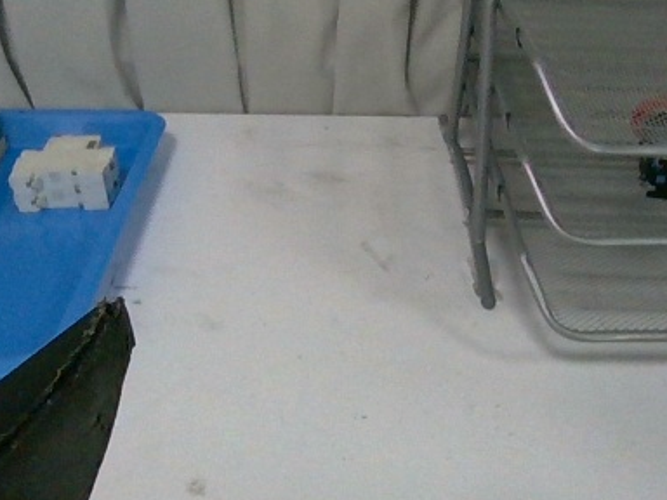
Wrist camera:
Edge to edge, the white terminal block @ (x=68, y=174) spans 3.2in.
